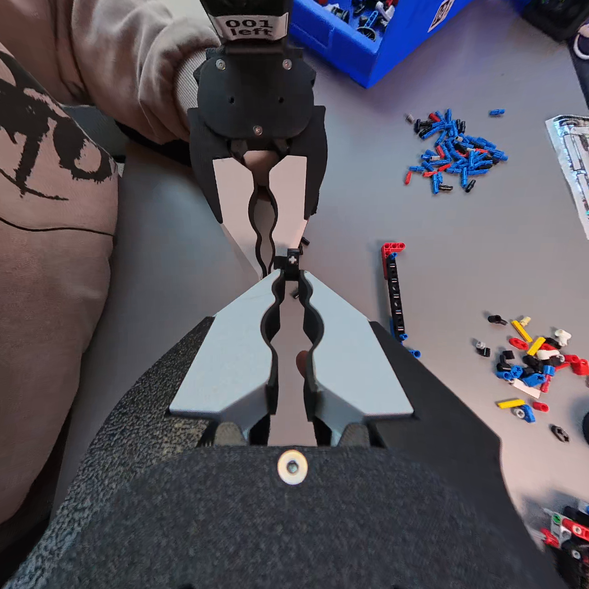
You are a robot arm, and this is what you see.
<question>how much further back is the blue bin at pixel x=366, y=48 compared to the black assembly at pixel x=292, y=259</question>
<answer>Around 12.3 cm</answer>
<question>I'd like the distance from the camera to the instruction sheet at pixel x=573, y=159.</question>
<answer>Around 29.4 cm</answer>
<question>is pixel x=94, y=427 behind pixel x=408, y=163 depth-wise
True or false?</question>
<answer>False</answer>
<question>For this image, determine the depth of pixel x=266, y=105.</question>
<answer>Around 15.4 cm</answer>
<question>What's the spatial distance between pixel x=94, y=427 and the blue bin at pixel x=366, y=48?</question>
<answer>Around 47.4 cm</answer>
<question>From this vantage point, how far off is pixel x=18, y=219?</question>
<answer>Around 17.3 cm</answer>
